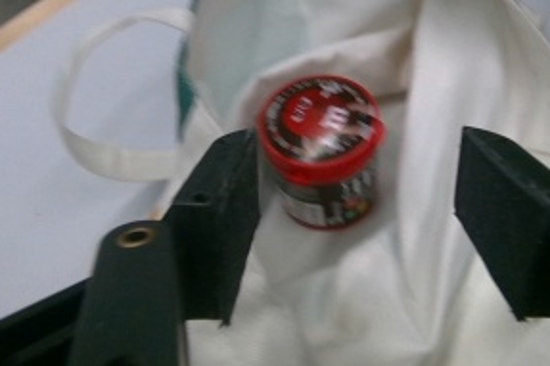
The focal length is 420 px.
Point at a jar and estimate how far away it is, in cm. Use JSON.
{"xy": [322, 152], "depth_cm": 20.6}
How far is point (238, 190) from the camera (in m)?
0.08
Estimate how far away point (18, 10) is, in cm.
156.7
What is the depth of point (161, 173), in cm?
28.7
